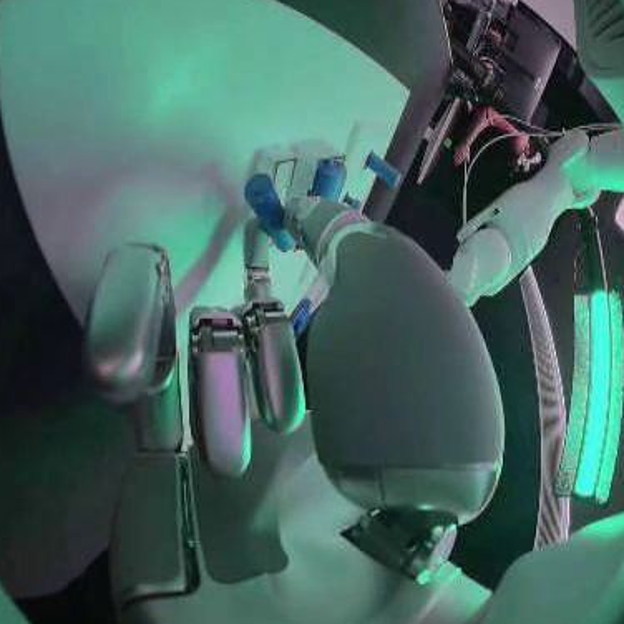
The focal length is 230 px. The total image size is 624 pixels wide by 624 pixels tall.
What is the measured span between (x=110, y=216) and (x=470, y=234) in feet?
1.449

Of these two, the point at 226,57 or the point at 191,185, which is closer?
the point at 226,57

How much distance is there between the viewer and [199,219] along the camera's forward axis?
0.106m

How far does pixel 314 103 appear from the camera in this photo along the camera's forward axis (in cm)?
12.2

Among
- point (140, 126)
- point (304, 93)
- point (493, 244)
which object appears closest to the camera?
point (140, 126)

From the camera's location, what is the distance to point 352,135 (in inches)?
7.26

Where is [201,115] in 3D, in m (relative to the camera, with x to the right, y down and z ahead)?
(-0.047, -0.066, 0.072)

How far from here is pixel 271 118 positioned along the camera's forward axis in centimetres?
10.4

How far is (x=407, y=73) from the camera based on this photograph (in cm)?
20.4

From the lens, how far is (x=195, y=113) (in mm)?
70

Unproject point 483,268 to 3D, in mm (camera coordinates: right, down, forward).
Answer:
(267, -48, 287)

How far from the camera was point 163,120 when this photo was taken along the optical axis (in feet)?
0.199

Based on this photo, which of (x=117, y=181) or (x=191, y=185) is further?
(x=191, y=185)

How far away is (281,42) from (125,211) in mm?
97

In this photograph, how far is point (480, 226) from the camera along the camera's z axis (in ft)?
1.028

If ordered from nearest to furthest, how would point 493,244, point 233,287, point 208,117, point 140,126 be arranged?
point 140,126, point 208,117, point 233,287, point 493,244

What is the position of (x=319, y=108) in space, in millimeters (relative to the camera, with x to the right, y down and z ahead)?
(6, -112, 129)

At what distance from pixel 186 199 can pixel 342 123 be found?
0.461 ft

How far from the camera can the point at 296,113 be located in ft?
0.378

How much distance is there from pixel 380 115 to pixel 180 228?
0.776 feet

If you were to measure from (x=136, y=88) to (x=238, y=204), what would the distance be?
80mm

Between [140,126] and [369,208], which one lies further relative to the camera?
[369,208]

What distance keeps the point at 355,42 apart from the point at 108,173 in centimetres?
16.9
